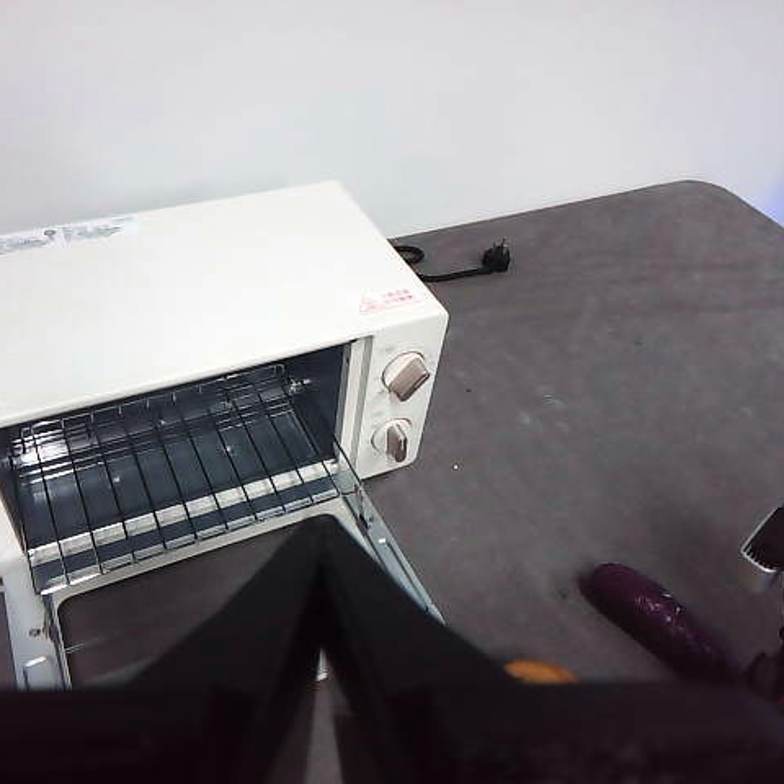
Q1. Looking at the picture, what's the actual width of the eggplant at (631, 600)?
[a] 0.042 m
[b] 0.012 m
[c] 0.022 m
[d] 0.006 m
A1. a

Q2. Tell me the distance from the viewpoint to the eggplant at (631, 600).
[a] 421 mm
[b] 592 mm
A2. b

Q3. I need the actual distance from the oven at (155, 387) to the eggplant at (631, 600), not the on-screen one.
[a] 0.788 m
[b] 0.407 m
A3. b

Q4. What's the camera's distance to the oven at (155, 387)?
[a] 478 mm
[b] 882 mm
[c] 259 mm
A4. a

